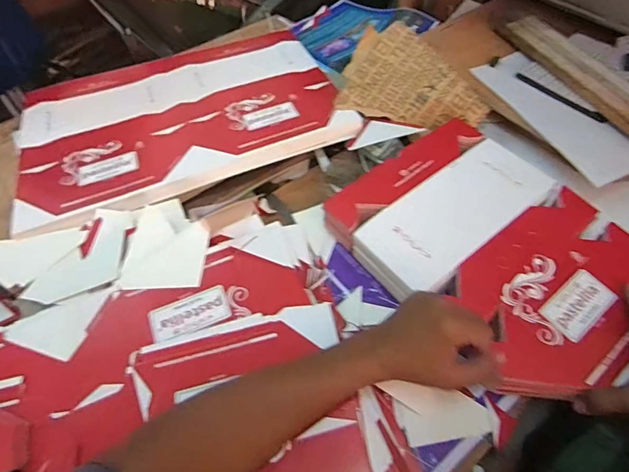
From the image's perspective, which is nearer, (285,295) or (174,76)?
(285,295)

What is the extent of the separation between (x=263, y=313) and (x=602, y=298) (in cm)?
39.7

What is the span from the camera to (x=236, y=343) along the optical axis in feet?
1.546

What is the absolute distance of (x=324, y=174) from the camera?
0.660 m

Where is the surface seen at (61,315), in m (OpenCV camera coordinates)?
(-0.305, 0.096, 0.530)

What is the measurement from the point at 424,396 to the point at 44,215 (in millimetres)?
581

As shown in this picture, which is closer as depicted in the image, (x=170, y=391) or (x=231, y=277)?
(x=170, y=391)

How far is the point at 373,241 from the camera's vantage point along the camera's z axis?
1.718 feet

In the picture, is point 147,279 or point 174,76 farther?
point 174,76

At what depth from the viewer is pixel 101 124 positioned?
76.2 centimetres

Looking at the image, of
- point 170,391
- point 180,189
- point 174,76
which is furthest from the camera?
point 174,76

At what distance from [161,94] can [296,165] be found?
0.297 meters

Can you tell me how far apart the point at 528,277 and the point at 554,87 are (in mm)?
366

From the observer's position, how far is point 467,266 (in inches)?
18.74

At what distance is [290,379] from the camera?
400 mm

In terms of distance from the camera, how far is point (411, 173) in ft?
1.867

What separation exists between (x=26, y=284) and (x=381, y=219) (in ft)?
1.558

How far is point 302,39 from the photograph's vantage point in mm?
922

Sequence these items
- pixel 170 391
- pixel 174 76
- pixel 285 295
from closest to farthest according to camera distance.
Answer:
pixel 170 391 → pixel 285 295 → pixel 174 76

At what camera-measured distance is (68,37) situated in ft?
5.619

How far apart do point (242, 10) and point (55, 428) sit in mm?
976

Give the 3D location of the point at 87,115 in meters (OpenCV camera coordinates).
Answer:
(-0.407, -0.218, 0.781)

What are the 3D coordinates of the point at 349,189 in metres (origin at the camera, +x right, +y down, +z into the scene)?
(0.050, -0.064, 0.563)
